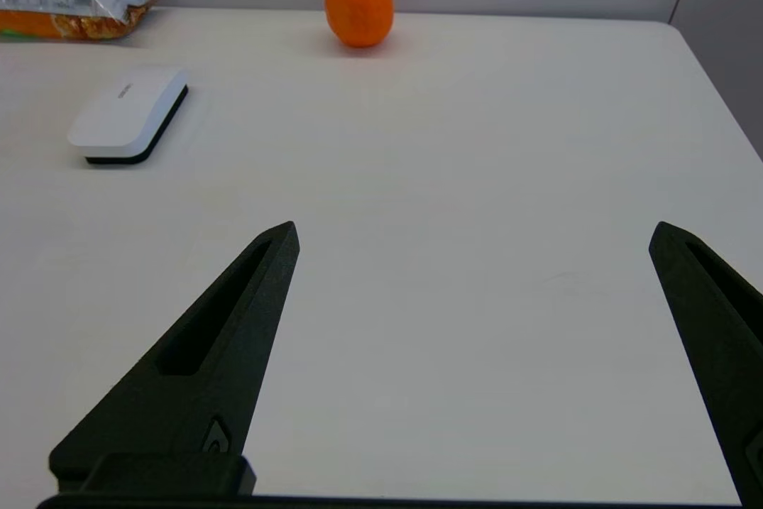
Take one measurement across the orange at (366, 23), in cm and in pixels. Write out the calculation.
True size: about 7.6 cm
Opposite edges: (328, 23), (392, 23)
Apparent size = 392 - 328 = 64 px
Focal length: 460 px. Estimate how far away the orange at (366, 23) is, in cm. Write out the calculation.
Distance = focal length * true size / apparent size = 460 * 7.6 / 64 = 54.6 cm
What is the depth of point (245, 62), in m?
0.547
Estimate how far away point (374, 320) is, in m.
0.307
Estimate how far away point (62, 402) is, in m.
0.266
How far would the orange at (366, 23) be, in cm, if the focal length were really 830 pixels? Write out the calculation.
Distance = focal length * true size / apparent size = 830 * 7.6 / 64 = 98.6 cm
